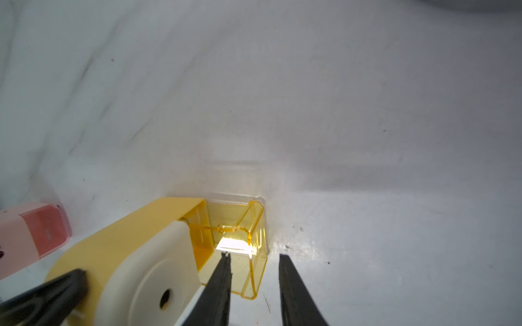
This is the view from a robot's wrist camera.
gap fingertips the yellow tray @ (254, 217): 42 mm
